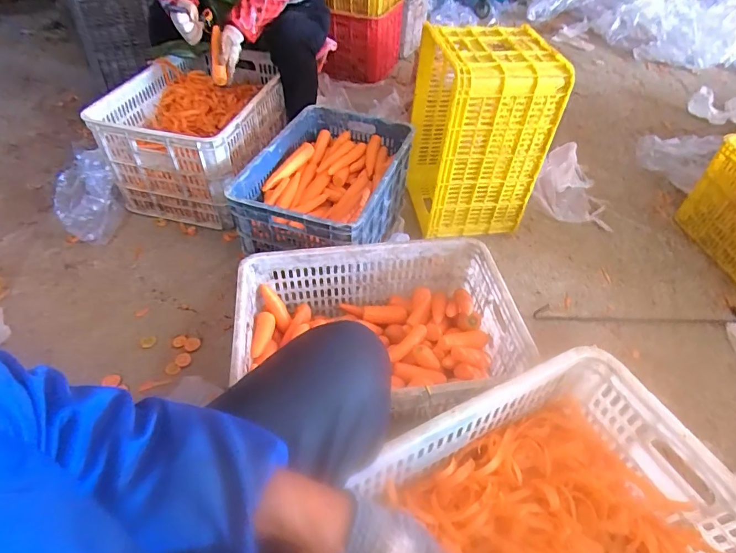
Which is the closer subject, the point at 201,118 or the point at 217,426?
the point at 217,426

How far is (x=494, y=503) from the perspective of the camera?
66.3cm

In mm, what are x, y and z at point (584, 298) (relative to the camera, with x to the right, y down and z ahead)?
(616, 64, 1234)

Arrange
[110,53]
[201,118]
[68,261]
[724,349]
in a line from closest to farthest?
[724,349], [68,261], [201,118], [110,53]

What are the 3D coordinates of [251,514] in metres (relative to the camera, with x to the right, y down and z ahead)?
(-0.089, 0.180, 0.328)

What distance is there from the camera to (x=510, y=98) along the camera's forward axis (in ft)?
3.494

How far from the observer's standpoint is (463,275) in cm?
101.2

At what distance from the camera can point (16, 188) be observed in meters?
1.477

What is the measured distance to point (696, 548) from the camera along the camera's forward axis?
0.646m

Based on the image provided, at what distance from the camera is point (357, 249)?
924 mm

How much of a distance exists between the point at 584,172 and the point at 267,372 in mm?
1632

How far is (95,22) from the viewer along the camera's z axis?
1.765 meters

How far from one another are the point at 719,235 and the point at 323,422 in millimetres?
1499

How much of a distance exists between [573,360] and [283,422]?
0.494 m

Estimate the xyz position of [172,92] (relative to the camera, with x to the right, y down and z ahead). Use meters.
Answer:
(-0.681, -0.639, 1.507)

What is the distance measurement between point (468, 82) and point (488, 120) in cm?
11.7

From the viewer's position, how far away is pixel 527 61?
105.9cm

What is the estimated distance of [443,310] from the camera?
3.039ft

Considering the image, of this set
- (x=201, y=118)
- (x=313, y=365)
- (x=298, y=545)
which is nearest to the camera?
(x=298, y=545)

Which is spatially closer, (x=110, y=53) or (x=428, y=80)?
(x=428, y=80)

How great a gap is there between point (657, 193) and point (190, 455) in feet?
6.080

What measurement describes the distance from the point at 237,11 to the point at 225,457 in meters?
1.380
